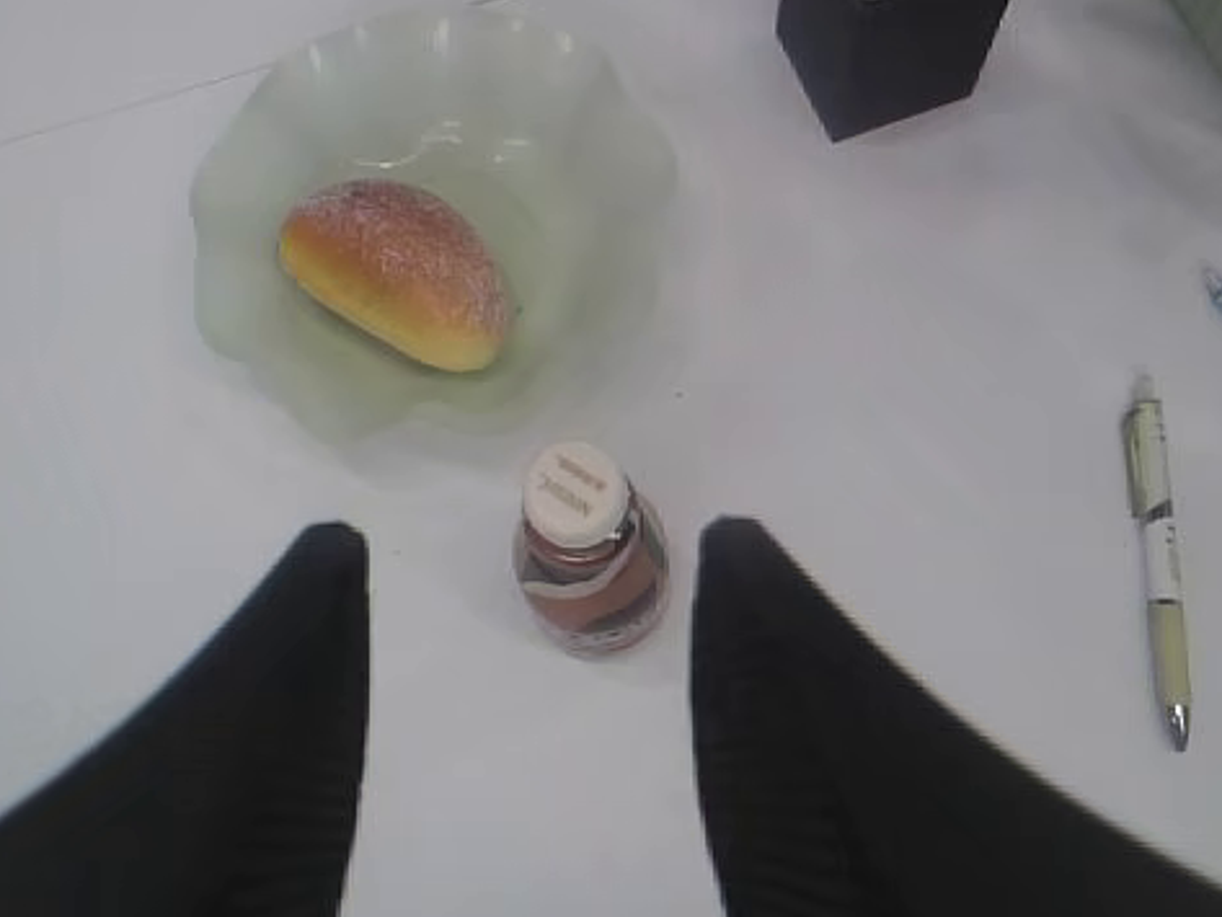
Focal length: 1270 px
Out of the oval golden-brown bread and the white cap @ 574,499, the wider one in real life is the oval golden-brown bread.
In image terms, the vertical direction the oval golden-brown bread must move to reach the white cap @ 574,499 is down.
The photo shows the white cap @ 574,499, relative to the oval golden-brown bread, on the right.
